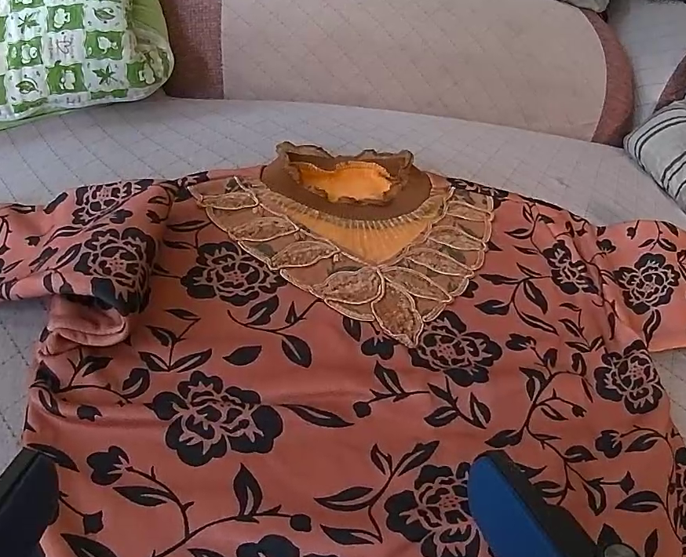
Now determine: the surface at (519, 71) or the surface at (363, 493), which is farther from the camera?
the surface at (519, 71)

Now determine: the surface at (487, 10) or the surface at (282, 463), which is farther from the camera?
the surface at (487, 10)

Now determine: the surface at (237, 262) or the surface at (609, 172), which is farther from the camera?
the surface at (609, 172)

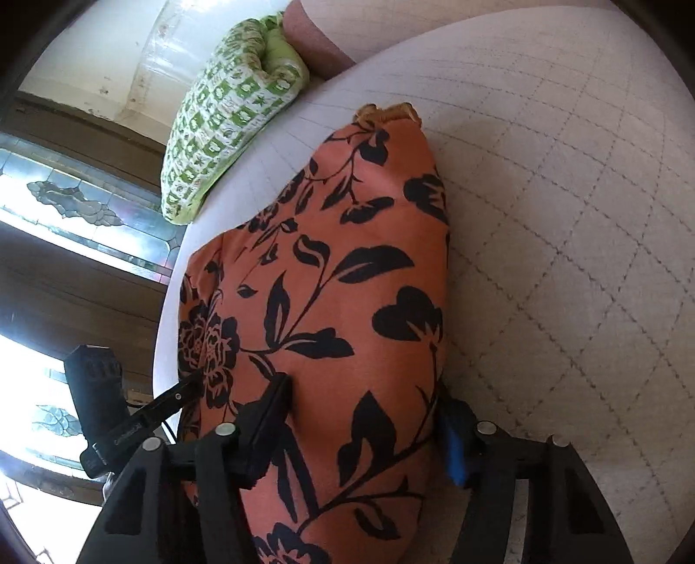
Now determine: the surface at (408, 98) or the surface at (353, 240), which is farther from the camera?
the surface at (408, 98)

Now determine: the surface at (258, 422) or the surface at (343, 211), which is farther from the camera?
the surface at (343, 211)

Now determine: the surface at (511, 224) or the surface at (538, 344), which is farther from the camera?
the surface at (511, 224)

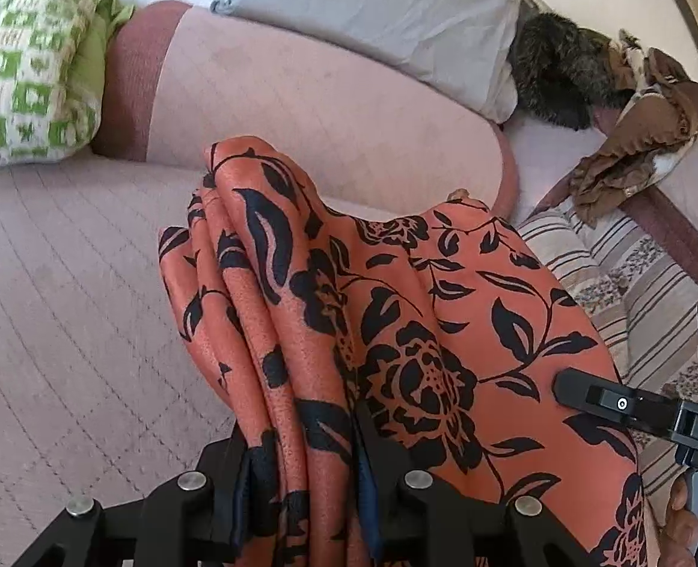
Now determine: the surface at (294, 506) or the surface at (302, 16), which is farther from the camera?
the surface at (302, 16)

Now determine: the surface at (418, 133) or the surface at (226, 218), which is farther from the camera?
the surface at (418, 133)

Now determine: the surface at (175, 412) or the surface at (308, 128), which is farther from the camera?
the surface at (308, 128)

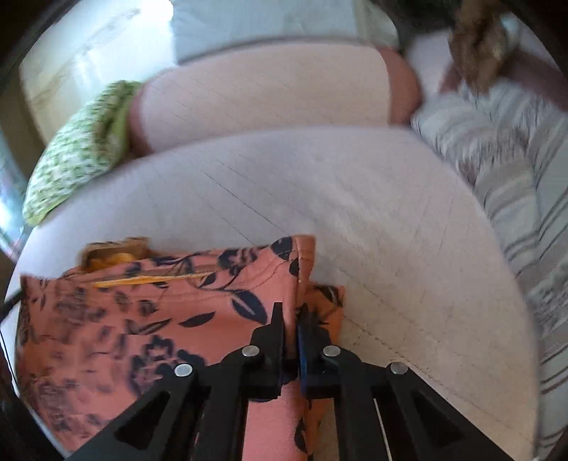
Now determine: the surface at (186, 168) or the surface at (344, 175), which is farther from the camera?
the surface at (186, 168)

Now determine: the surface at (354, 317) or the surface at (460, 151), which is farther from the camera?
the surface at (460, 151)

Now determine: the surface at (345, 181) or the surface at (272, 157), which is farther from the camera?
the surface at (272, 157)

